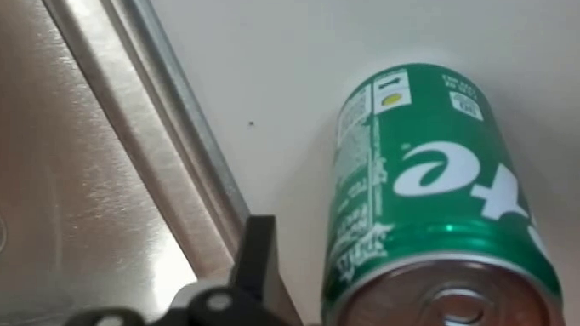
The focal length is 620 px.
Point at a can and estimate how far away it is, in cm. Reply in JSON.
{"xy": [440, 290], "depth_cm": 13.9}
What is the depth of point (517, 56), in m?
0.21
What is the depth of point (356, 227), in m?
0.15
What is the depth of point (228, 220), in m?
0.25
